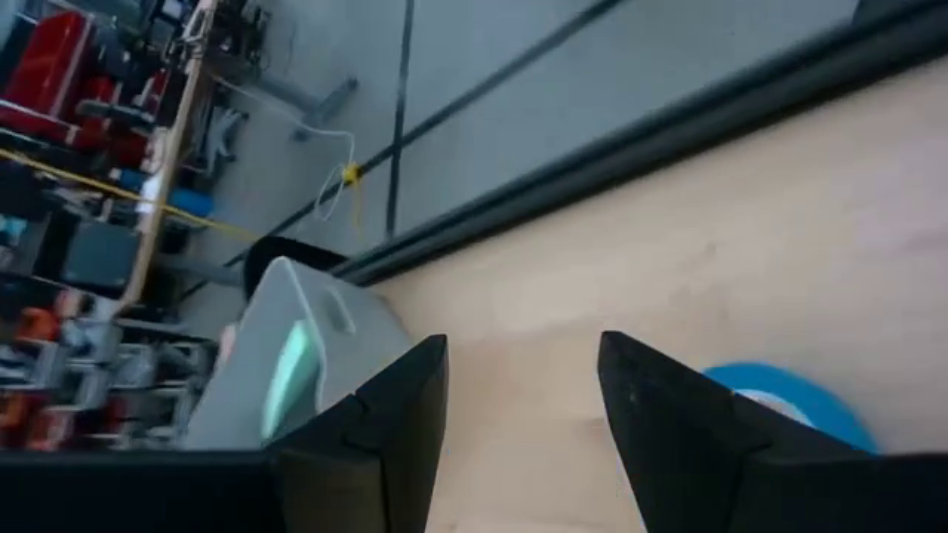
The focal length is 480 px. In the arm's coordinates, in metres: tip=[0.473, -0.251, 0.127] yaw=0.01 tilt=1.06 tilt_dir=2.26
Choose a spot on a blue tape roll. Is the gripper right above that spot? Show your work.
Blue tape roll: at (759, 376)
Going straight down, the gripper lands at: (742, 398)
Gap right in the image ≈ 0.015 m
Gap up in the image ≈ 0.004 m
Image right, in the arm's axes = (cos(yaw), sin(yaw)) = (cos(0.01), sin(0.01)) = (1.000, 0.010)
Image up, in the arm's axes = (-sin(yaw), cos(yaw)) = (-0.010, 1.000)
Move = gap right × image right + gap up × image up = 0.015 × (1.000, 0.010) + 0.004 × (-0.010, 1.000) = (0.015, 0.004) m
Goal = tip + move = (0.473, -0.251) + (0.015, 0.004) = (0.488, -0.247) m
Distance to move = √(0.015² + 0.004²) = 0.016 m
Lined up (within 0.02 m)? 0.016 < 0.02, so yes
